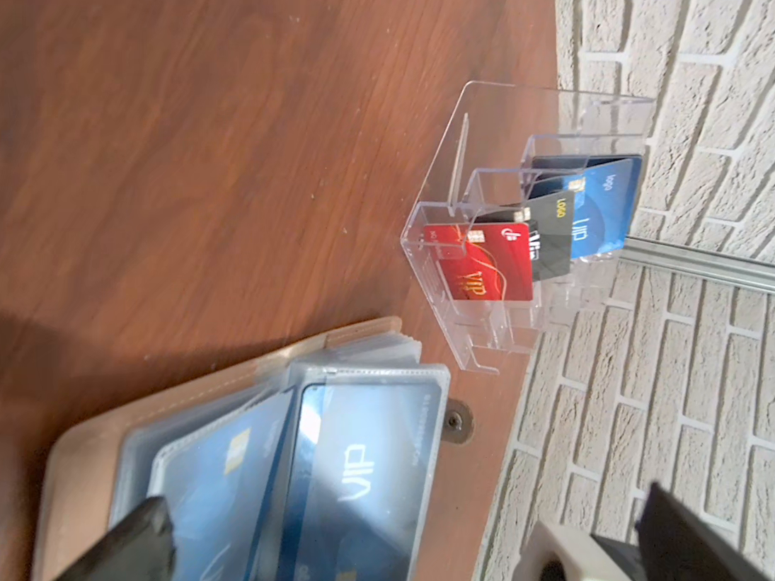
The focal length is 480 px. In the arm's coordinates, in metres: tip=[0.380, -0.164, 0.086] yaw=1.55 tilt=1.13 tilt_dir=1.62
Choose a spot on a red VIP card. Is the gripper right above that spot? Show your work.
Red VIP card: at (493, 274)
Where the gripper would land: (199, 416)
Gap right in the image ≈ 0.182 m
Gap up in the image ≈ -0.043 m, ignoring height (the point only appears above the landing spot because of the viewpoint)
Image right, in the arm's axes = (cos(yaw), sin(yaw)) = (cos(1.55), sin(1.55)) = (0.021, 1.000)
Image up, in the arm's axes = (-sin(yaw), cos(yaw)) = (-1.000, 0.021)
Move = gap right × image right + gap up × image up = 0.182 × (0.021, 1.000) + (-0.043) × (-1.000, 0.021) = (0.047, 0.181) m
Target = tip + move = (0.380, -0.164) + (0.047, 0.181) = (0.427, 0.017) m
Length of the move = √(0.047² + 0.181²) = 0.187 m
Lined up (within 0.02 m)? 0.187 ≥ 0.02, so no
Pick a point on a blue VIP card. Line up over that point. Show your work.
Blue VIP card: at (215, 468)
Where the gripper would land: (199, 416)
Gap right in the image ≈ 0.000 m
Gap up in the image ≈ -0.016 m
Image right, in the arm's axes = (cos(yaw), sin(yaw)) = (cos(1.55), sin(1.55)) = (0.021, 1.000)
Image up, in the arm's axes = (-sin(yaw), cos(yaw)) = (-1.000, 0.021)
Move = gap right × image right + gap up × image up = 0.000 × (0.021, 1.000) + (-0.016) × (-1.000, 0.021) = (0.016, 0.000) m
Target = tip + move = (0.380, -0.164) + (0.016, 0.000) = (0.396, -0.164) m
Length of the move = √(0.016² + 0.000²) = 0.016 m
Lined up already (within 0.02 m)? 0.016 < 0.02, so yes
